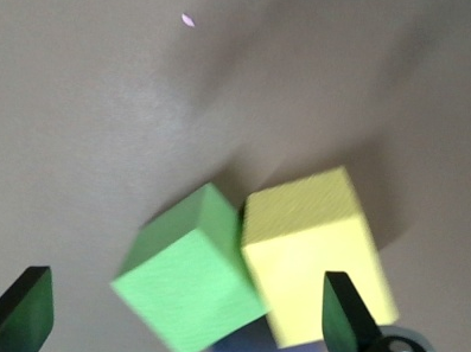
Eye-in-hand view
Which way, rightward or leftward in the camera's view, must the yellow block at (306, 229) be slid to knock into the green block at (183, 279)? Answer: Leftward.
After mirroring the image horizontally, which of the two has the larger x coordinate, the green block at (183, 279) or the yellow block at (306, 229)? Answer: The green block.
